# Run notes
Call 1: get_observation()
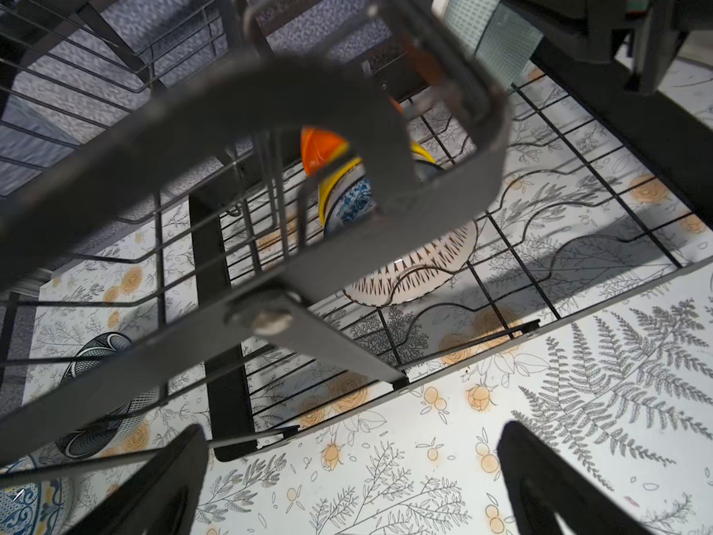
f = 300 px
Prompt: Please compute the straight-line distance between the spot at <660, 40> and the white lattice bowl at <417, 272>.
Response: 19.5 cm

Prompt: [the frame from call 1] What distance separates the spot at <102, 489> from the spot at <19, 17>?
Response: 40.9 cm

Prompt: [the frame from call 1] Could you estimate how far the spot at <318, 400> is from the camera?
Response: 29.0 cm

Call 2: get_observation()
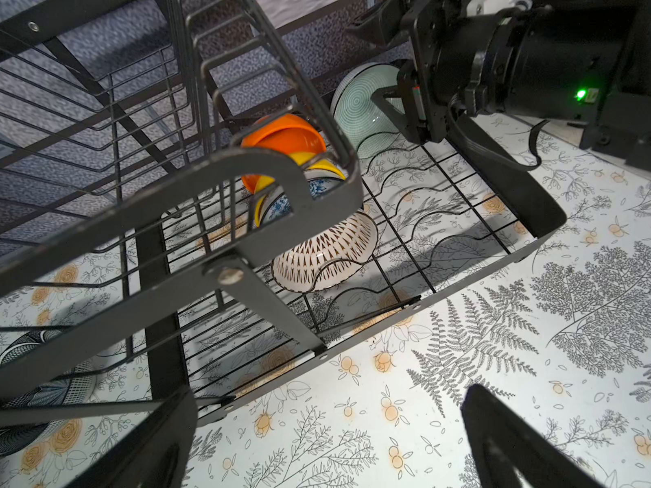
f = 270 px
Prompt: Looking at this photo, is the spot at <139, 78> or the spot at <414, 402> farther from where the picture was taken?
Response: the spot at <139, 78>

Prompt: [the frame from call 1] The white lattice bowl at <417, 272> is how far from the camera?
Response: 28.2 cm

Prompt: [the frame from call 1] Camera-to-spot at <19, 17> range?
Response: 17.6 cm

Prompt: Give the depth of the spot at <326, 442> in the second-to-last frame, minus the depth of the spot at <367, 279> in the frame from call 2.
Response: -4.7 cm

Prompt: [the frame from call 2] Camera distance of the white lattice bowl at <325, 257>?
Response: 32.2 cm

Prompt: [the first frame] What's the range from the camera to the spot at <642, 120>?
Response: 24.0 cm

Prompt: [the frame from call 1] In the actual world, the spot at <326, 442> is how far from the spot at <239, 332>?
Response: 25.5 cm

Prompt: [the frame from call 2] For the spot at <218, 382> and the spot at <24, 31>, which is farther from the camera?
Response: the spot at <218, 382>

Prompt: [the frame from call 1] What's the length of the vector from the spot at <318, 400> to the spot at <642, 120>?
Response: 35.1 cm

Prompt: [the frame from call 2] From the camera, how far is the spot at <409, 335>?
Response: 29.5 cm

